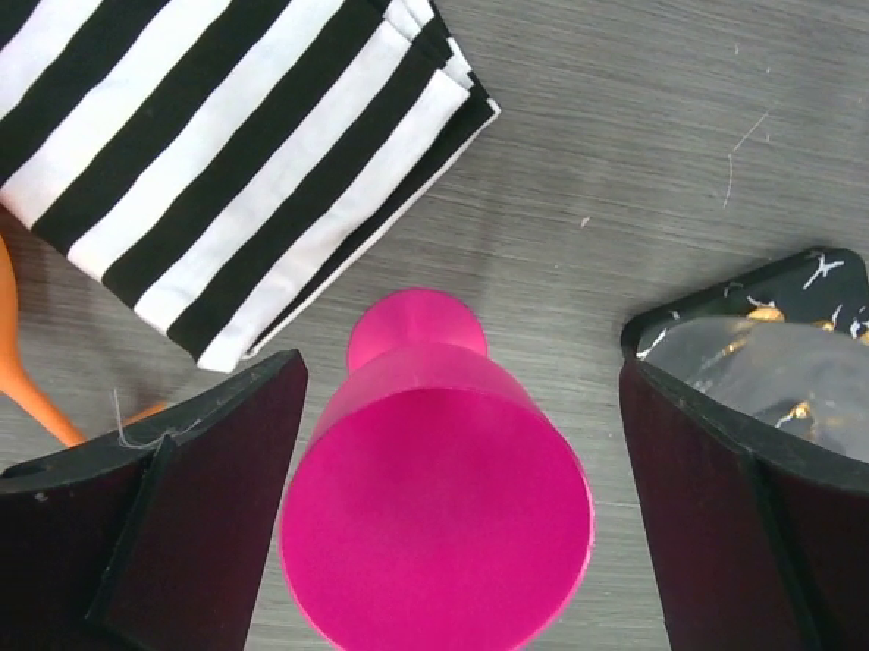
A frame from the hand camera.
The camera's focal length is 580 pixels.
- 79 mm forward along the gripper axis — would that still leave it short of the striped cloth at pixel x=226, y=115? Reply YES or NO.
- YES
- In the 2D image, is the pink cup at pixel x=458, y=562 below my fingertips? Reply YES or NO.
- YES.
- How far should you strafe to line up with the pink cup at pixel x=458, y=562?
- My estimate is 1 mm left.
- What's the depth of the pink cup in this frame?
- 173 mm from the camera.
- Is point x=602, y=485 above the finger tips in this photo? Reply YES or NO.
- NO.
